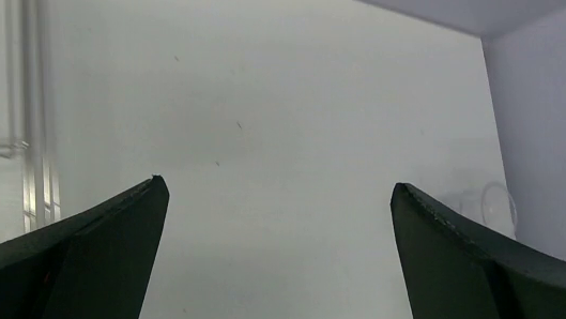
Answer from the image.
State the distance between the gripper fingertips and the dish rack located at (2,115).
13.6 in.
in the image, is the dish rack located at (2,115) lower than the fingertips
No.
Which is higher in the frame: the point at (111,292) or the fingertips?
The fingertips.
